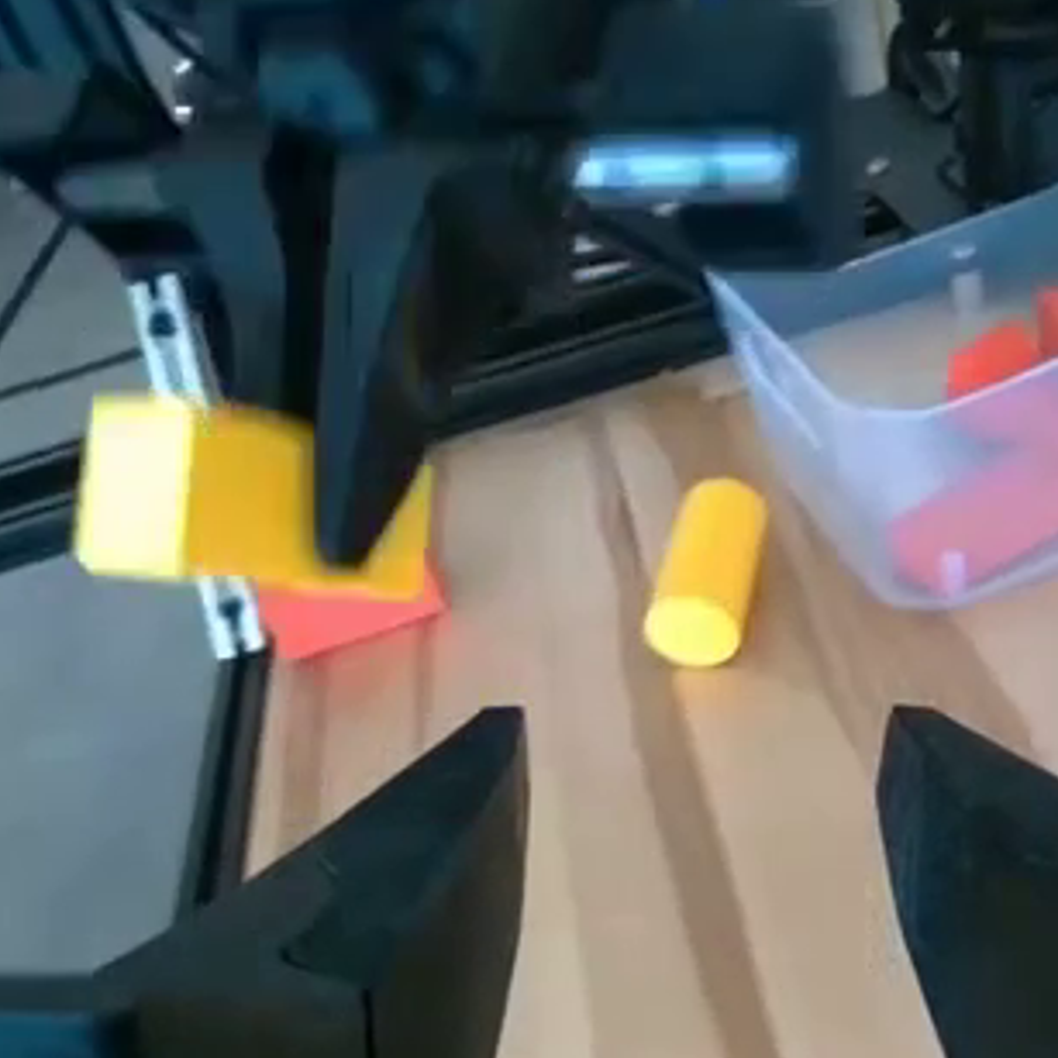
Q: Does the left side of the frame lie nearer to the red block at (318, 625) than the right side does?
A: yes
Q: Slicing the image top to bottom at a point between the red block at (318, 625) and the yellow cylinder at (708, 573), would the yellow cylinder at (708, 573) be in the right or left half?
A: right
